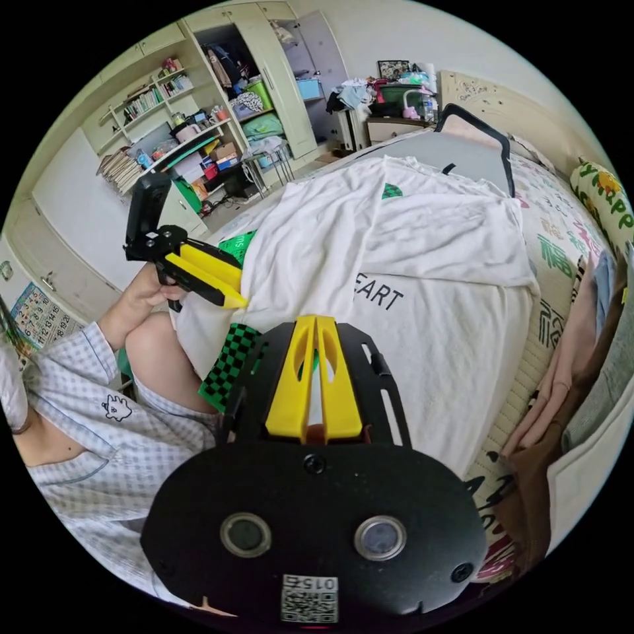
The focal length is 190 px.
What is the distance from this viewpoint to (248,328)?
0.215m

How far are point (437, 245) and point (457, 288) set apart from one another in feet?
0.252

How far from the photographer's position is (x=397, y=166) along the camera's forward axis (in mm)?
384

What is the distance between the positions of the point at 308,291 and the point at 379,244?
12.3 centimetres

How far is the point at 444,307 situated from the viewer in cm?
18.6

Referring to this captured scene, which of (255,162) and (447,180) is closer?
(447,180)

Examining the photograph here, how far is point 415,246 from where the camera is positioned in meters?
0.231

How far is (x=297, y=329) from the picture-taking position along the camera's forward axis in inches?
4.20

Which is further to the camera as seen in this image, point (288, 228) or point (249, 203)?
point (249, 203)

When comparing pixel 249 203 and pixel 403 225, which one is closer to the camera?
pixel 403 225

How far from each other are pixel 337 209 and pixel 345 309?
0.733ft

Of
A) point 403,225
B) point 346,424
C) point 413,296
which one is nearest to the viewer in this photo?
point 346,424

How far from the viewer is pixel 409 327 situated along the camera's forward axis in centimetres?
19.0

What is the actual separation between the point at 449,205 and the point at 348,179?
0.840ft

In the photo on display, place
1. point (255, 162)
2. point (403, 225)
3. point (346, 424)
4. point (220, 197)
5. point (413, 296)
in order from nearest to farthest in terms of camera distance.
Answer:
point (346, 424)
point (413, 296)
point (403, 225)
point (255, 162)
point (220, 197)

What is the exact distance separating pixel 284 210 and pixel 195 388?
56.8 cm

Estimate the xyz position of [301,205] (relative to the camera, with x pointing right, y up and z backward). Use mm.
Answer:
(-37, 256, -370)

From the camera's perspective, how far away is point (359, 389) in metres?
0.072

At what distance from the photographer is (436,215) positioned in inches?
9.95

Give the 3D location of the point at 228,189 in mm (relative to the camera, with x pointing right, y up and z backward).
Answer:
(-1098, 1607, -1811)

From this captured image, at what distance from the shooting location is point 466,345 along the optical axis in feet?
0.516

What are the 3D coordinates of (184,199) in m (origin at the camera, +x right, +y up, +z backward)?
(-1.306, 1.173, -1.316)

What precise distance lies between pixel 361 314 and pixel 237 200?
7.700ft
